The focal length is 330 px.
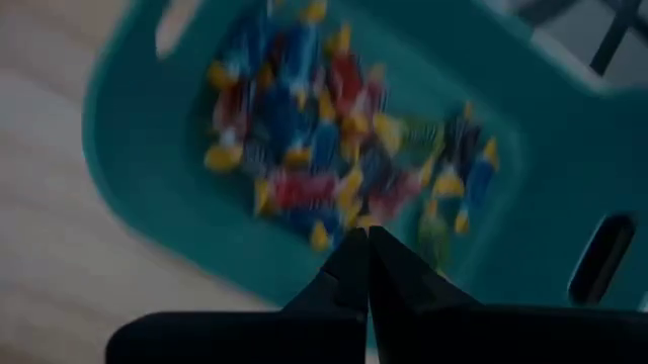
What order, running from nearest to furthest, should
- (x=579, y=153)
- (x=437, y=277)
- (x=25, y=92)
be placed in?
(x=437, y=277) < (x=25, y=92) < (x=579, y=153)

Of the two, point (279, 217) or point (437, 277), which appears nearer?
point (437, 277)

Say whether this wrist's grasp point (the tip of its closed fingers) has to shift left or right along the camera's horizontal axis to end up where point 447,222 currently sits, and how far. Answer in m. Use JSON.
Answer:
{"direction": "right", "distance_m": 0.062}

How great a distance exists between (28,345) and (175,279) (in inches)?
2.82

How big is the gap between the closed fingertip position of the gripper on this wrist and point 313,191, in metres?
0.061

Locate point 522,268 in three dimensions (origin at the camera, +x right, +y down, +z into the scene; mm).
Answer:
(111, 48, 184)

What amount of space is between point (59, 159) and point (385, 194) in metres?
0.163

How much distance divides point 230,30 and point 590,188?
0.198 meters

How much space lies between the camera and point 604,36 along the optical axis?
0.695ft

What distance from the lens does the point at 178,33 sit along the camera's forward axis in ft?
0.533

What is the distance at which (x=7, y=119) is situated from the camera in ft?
0.489

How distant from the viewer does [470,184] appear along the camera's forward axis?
0.198 meters

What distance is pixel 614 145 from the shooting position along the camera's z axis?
0.520ft

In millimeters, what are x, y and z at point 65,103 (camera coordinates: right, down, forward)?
(-123, -38, 153)

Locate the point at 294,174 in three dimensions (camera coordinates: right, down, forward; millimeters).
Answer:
(-16, -5, 162)

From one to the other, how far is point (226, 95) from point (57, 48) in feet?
0.267

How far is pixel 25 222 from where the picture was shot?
0.153m

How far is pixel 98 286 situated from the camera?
161mm

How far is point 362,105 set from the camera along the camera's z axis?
0.573 ft

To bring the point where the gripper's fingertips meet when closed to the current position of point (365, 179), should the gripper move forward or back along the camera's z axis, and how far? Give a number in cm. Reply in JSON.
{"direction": "forward", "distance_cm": 6.8}

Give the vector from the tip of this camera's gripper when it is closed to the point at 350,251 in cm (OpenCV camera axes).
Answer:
(-0.4, -0.1, -2.5)

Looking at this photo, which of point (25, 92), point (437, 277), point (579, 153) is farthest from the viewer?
point (579, 153)

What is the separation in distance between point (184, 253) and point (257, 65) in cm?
10.1

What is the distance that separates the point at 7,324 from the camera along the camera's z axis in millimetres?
154

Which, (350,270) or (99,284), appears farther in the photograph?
(99,284)

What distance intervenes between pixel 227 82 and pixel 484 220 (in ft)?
0.549

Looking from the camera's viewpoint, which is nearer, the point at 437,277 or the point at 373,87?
the point at 437,277
